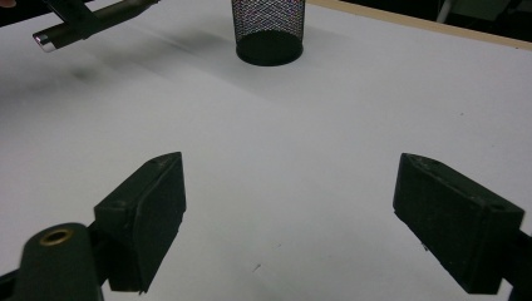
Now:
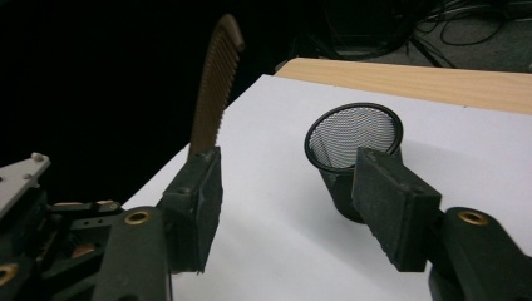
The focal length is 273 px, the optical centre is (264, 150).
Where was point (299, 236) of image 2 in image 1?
[196, 70]
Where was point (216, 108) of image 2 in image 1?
moved
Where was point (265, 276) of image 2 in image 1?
[153, 94]
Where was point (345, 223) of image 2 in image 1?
[244, 65]
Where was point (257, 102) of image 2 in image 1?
out of view
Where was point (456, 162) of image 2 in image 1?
[342, 40]
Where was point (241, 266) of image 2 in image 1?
[126, 87]
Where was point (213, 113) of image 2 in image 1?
moved
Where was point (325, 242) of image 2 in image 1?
[222, 75]
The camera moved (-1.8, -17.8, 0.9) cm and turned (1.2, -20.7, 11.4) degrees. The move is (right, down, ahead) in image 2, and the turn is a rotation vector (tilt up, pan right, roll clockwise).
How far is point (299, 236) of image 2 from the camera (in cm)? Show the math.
Same point in image 1: (196, 70)
Lens distortion: small
Corrected for the turn = (196, 70) rotated by (-1.2, 20.7, -11.4) degrees = (282, 83)
Parallax in y = 83 - 236 = -153 px
Pixels from centre = 83 - 150 = -67 px
Depth = (focal length · move down - pixels from centre · move ahead) / parallax = (273 · (-17.8) - (-67) · 0.9) / (-153) = (-4859.4 - (-60.3)) / (-153) = -4799.1 / (-153) = 31.4 cm
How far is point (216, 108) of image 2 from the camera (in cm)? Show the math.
Same point in image 1: it moved, so can't triangulate
Depth ≈ 14.6 cm
